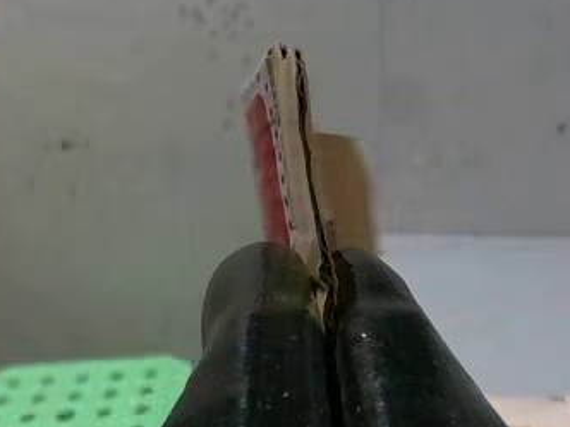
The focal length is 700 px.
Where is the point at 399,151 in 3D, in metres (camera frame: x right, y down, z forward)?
(0.132, -0.071, 0.815)

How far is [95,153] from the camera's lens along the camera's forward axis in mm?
834

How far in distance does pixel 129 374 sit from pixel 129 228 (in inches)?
7.23

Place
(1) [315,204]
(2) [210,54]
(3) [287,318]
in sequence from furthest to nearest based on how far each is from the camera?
(2) [210,54] → (1) [315,204] → (3) [287,318]

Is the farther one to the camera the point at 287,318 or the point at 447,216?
the point at 447,216

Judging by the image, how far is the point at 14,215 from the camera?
867 mm

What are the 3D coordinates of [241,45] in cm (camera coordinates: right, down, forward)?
(-5.0, -19.0, 79.4)

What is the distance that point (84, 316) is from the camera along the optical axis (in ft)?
2.886

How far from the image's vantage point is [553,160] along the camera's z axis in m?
0.826

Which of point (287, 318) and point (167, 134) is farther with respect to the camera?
point (167, 134)

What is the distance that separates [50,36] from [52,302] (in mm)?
331

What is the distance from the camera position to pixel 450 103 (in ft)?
2.667

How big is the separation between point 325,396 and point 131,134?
2.580ft

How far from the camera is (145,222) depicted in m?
0.840

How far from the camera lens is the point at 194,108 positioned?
80.9cm

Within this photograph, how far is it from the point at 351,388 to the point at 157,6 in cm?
78.9

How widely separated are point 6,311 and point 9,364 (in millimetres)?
77

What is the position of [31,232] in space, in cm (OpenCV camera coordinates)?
(-31.9, 2.4, 86.8)

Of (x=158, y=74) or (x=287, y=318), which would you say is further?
(x=158, y=74)

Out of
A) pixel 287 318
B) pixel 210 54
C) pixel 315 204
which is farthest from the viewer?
pixel 210 54

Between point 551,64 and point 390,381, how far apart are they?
2.713 feet

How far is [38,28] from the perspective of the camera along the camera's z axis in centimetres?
81.7

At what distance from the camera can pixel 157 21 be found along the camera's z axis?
2.623 ft
